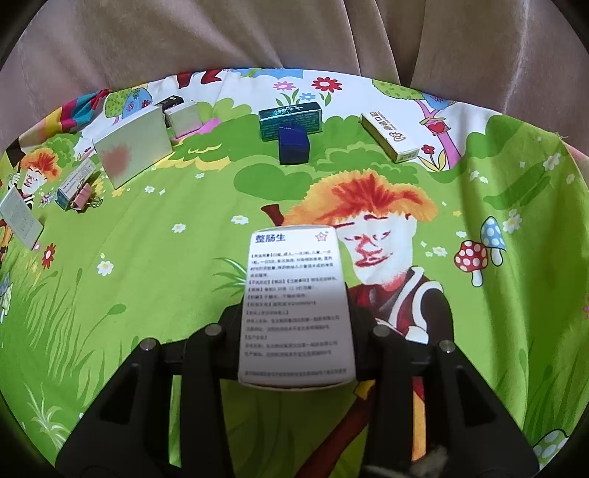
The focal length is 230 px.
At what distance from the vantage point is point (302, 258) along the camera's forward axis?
0.09 metres

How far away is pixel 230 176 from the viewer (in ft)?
0.66

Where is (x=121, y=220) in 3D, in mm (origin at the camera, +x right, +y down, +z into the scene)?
(-164, -9, 166)

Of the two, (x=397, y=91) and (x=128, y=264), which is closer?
(x=128, y=264)

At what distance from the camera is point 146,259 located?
140 mm

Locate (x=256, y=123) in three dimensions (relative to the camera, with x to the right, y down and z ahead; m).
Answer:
(-0.053, -0.138, 0.266)

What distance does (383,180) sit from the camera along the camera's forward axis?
0.19 meters

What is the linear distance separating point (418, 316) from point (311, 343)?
8.3 cm

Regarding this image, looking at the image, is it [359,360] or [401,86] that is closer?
[359,360]

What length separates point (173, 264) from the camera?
0.14m

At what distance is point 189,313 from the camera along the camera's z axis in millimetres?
117

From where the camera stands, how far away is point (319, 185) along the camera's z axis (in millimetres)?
190

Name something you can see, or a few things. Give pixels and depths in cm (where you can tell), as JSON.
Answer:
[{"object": "large silver box", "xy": [134, 150], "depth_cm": 19.5}, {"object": "white leaflet box", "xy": [20, 219]}, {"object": "smaller silver box", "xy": [183, 119], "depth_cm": 25.3}, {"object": "pink binder clip", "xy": [85, 198]}, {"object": "white medicine box", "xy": [296, 305], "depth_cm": 8.0}, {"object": "teal box", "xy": [291, 119], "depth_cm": 22.4}]

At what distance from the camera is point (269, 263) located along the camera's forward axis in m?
0.09

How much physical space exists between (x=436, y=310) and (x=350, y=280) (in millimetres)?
61

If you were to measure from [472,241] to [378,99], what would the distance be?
226 mm

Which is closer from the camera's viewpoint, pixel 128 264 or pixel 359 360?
pixel 359 360

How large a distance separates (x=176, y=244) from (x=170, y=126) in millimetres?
209
